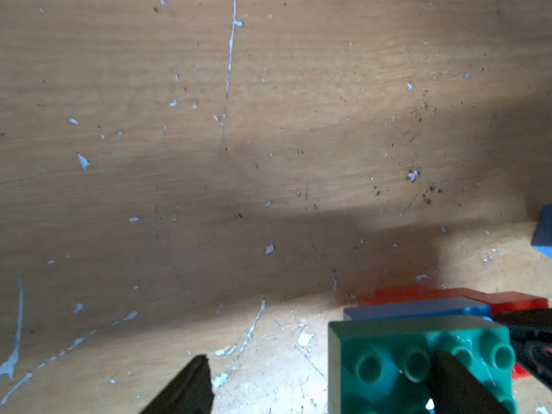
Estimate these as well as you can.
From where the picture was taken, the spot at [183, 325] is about 0.156 metres away.
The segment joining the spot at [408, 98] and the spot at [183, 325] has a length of 0.177 metres.
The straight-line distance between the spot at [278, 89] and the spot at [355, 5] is 0.072 metres.
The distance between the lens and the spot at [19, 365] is 0.151 metres.
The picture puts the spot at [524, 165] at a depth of 0.172 metres.
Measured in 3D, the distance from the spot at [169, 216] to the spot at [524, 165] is 0.224 metres.
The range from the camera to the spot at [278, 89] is 0.166 metres.
